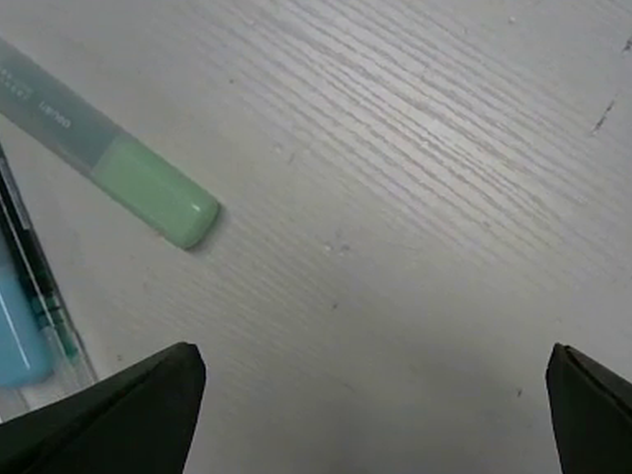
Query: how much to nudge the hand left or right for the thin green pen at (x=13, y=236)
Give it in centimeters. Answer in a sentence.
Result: The TCP must translate sideways to align with the thin green pen at (x=13, y=236), by 14.7 centimeters to the left.
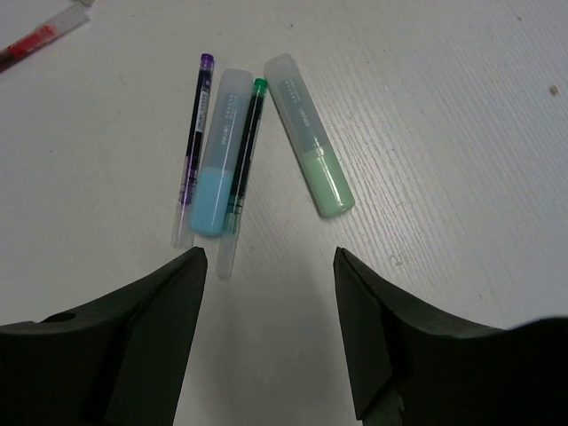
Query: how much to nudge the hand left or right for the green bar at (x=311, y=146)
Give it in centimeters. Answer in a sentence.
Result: The TCP must translate sideways to align with the green bar at (x=311, y=146), by 2.3 centimeters to the right.
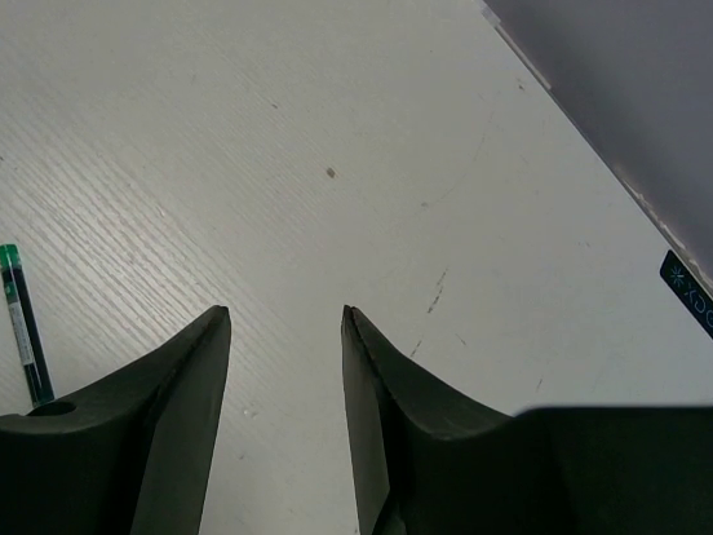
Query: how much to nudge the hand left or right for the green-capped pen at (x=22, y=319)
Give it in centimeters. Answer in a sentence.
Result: The TCP must translate sideways to align with the green-capped pen at (x=22, y=319), by 13.2 centimeters to the left.
